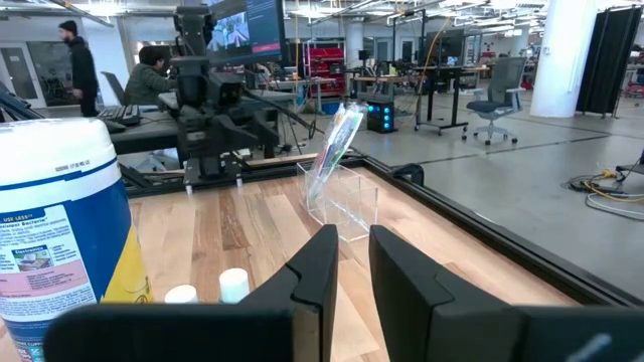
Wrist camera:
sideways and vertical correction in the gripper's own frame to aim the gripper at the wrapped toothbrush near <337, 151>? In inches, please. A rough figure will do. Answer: 1 inch right, 3 inches down
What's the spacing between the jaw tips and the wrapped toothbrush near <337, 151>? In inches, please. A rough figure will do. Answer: Roughly 17 inches
